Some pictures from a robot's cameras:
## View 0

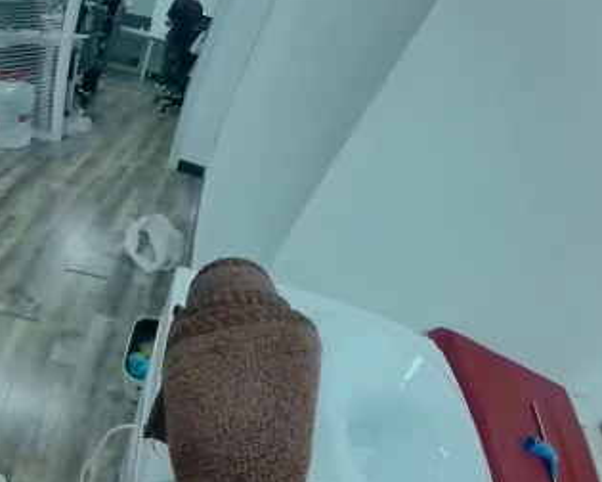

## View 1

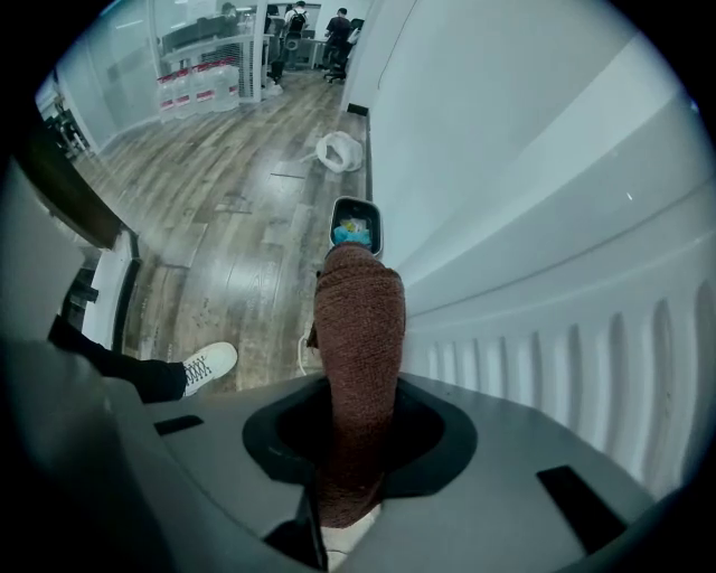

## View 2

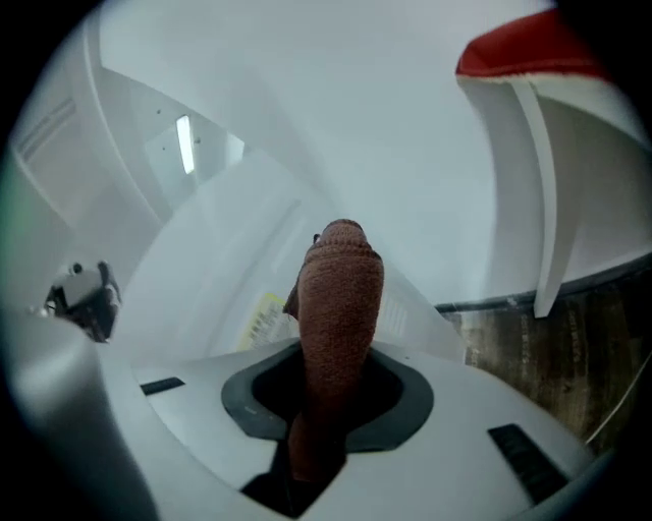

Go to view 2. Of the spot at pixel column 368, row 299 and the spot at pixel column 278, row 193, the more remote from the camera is the spot at pixel column 278, row 193.
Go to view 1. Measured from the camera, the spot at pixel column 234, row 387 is 0.449 m away.
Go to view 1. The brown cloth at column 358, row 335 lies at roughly 0.075 m from the camera.
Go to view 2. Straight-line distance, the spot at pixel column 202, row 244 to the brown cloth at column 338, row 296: 0.125 m.
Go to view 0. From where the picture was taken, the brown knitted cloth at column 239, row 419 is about 0.063 m away.
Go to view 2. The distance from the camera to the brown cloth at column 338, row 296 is 0.073 m.
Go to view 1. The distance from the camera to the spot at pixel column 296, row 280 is 0.628 m.
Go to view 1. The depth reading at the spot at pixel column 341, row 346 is 0.076 m.
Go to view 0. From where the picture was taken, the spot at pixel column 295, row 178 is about 0.421 m away.
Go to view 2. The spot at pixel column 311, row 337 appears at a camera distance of 0.076 m.
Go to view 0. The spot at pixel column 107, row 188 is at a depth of 1.617 m.
